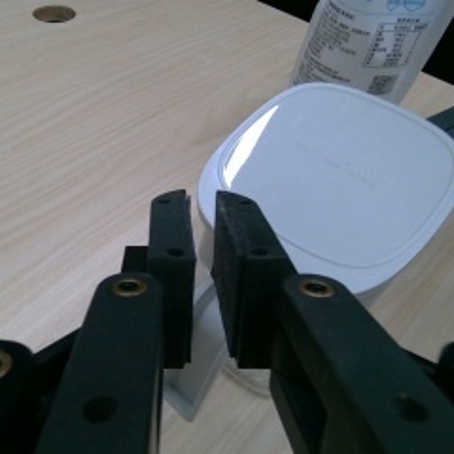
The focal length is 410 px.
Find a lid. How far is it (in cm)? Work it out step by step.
Pixel: (350, 171)
Edges: (235, 132), (433, 230)
Apparent span = √((433 − 235)² + (230 − 132)²) = 221 px
Actual span ≈ 7.6 cm
Distance = focal length × actual span ÷ apparent span = 410 × 7.6 ÷ 221 = 14.1 cm
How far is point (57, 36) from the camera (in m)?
0.444
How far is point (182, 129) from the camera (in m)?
0.352
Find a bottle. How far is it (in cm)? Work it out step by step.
Pixel: (373, 38)
Edges: (308, 29), (429, 52)
Apparent span = √((429 − 308)² + (52 − 29)²) = 123 px
Actual span ≈ 8.0 cm
Distance = focal length × actual span ÷ apparent span = 410 × 8.0 ÷ 123 = 26.7 cm
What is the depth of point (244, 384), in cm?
21.4
